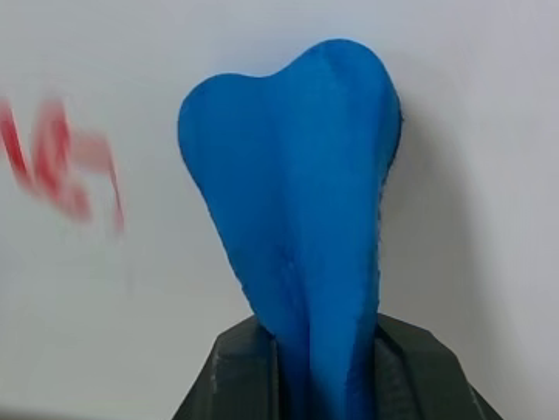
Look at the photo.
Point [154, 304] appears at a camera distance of 14 cm.
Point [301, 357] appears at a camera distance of 8 cm.
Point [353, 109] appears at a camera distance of 9 cm.
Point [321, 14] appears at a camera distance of 11 cm.
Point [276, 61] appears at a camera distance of 11 cm.
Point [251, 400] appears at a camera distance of 7 cm.
